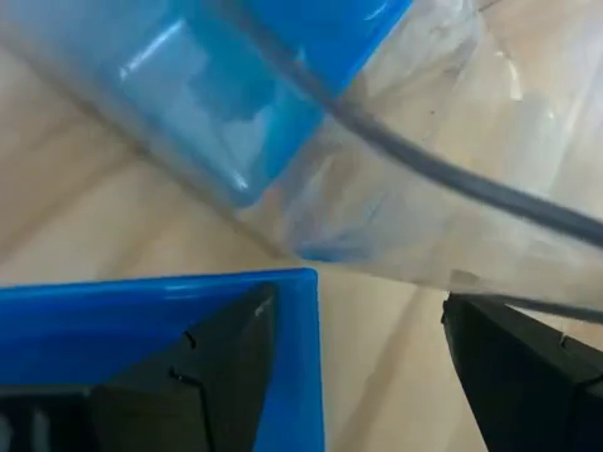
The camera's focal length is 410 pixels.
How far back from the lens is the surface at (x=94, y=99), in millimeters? 108 mm
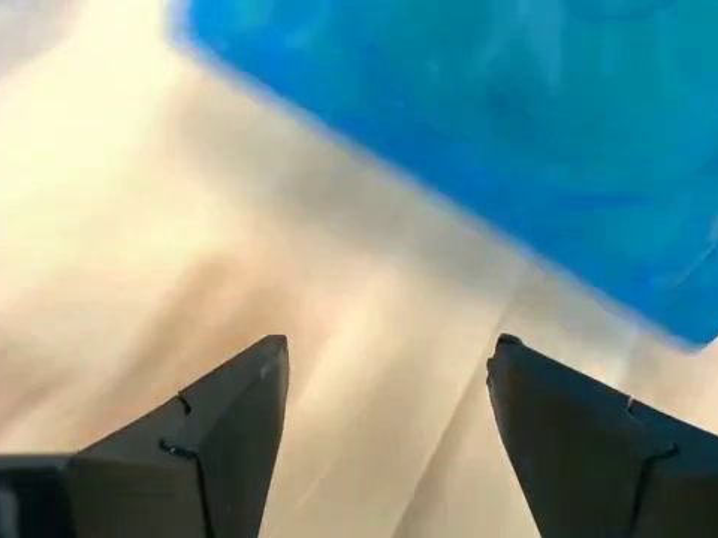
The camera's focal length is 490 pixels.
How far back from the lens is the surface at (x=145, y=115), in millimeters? 144 mm
